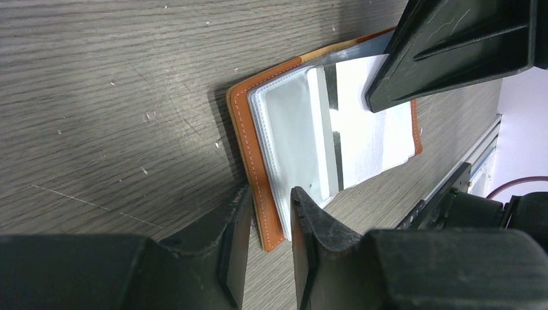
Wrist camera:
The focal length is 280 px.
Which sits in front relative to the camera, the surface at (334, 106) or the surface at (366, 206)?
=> the surface at (334, 106)
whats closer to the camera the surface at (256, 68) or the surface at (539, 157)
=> the surface at (256, 68)
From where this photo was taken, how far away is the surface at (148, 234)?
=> around 12.1 centimeters
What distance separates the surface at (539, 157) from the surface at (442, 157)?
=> around 34.9 centimeters
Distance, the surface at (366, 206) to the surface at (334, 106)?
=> around 12.6 centimeters
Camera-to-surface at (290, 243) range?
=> around 18.9 centimeters
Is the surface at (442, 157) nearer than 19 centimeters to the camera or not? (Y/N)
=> N
